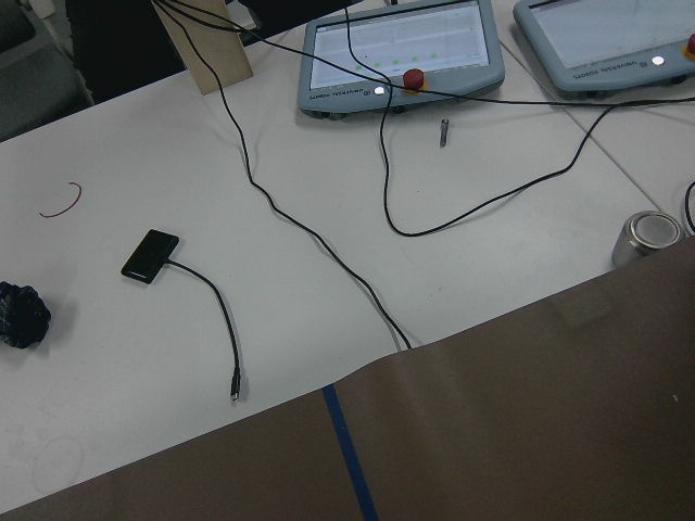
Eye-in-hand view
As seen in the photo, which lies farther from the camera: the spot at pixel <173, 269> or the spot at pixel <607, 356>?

The spot at pixel <173, 269>.

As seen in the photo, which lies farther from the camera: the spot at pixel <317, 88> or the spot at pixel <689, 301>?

The spot at pixel <317, 88>.

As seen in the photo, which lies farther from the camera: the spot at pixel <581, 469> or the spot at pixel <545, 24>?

The spot at pixel <545, 24>.

